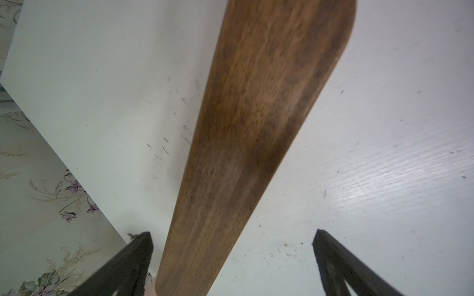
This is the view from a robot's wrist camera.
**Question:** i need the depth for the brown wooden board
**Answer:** About 65mm.

